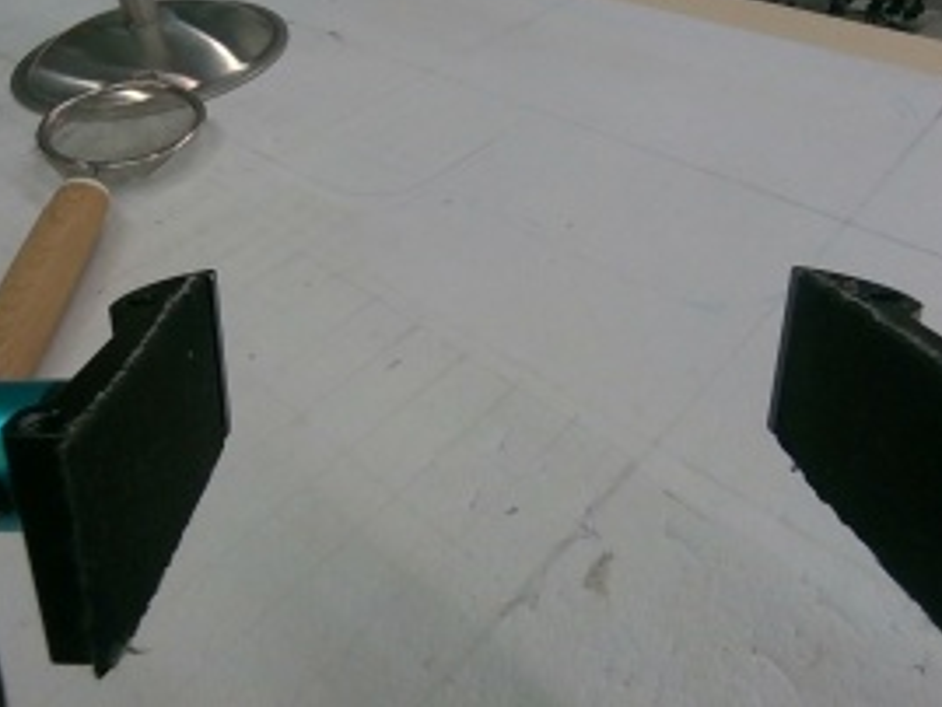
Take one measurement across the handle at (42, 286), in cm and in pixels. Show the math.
Physical span ≈ 2.2 cm
Endpoints: (9, 270), (68, 300)
Apparent span = √((68 − 9)² + (300 − 270)²) = 66 px
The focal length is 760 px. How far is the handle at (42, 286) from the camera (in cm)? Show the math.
Distance = focal length × physical span / apparent span = 760 × 2.2 / 66 = 25.3 cm
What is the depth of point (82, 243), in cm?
26.5
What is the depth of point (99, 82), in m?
0.381
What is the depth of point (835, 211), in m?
0.265
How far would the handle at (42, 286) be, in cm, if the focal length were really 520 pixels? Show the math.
Distance = focal length × physical span / apparent span = 520 × 2.2 / 66 = 17.3 cm
